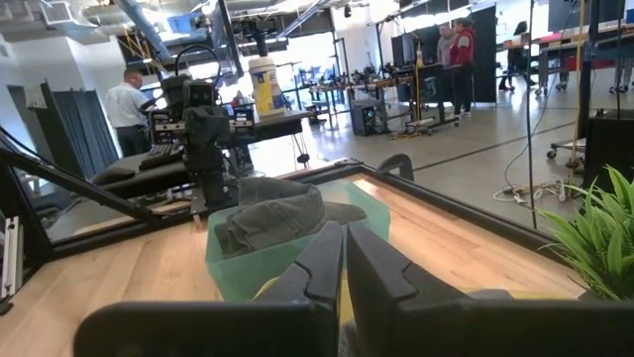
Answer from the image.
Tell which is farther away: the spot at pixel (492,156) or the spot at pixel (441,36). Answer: spot at pixel (441,36)
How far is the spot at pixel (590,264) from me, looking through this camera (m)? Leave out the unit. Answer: 0.22
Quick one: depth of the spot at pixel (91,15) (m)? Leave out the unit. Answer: 4.27
